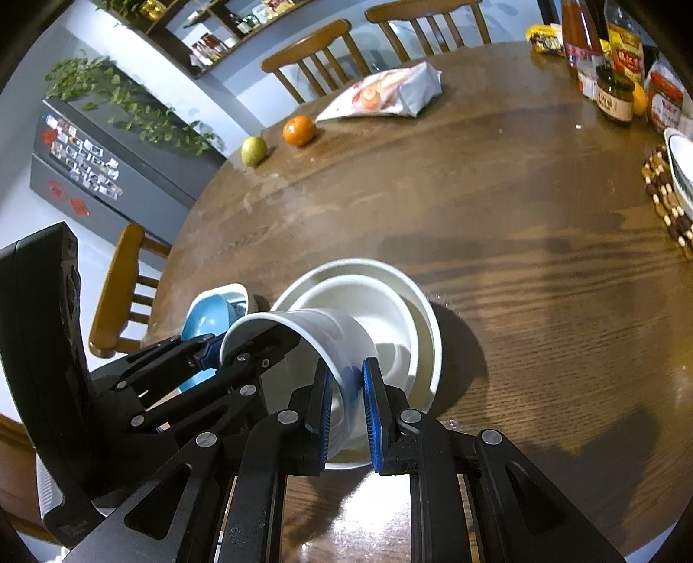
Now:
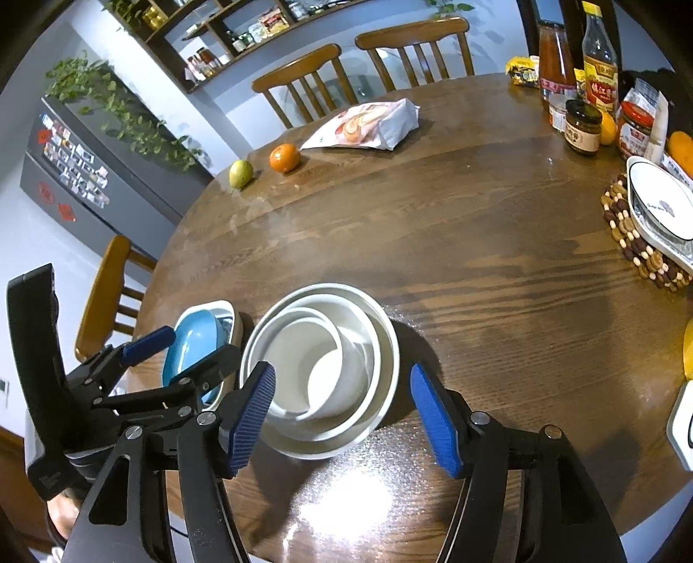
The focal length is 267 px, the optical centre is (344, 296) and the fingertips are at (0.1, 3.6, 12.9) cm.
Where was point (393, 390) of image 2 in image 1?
[436, 382]
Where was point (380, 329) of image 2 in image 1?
[414, 313]
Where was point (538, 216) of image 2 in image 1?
[580, 186]
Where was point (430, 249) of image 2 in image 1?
[465, 219]
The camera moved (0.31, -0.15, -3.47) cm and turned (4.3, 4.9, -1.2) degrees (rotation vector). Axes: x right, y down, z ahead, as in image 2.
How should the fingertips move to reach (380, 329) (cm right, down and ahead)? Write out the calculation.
Same point in image 1: (414, 313)
Lens distortion: too large to triangulate
Estimated depth: about 18.7 cm
Right of the camera = (x - centre x) * depth / focal length = (380 - 344) * 18.7 / 267 = 2.5 cm
Down from the camera = (y - centre y) * depth / focal length = (329 - 296) * 18.7 / 267 = 2.3 cm
From the fingertips = (right, down, depth) - fingertips = (2.5, 2.3, 18.7) - (0.1, 3.6, 12.9) = (2.4, -1.3, 5.8) cm
Is that point where the fingertips would close? no
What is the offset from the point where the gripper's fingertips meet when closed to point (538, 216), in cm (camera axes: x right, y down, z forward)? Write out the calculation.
Same point in image 1: (580, 186)
Lens distortion: too large to triangulate
Estimated depth: about 22.5 cm
Right of the camera: about 21.2 cm
Down from the camera: about -8.7 cm
From the fingertips = (right, down, depth) - fingertips = (21.2, -8.7, 22.5) - (0.1, 3.6, 12.9) = (21.1, -12.3, 9.6) cm
Is that point where the fingertips would close? no
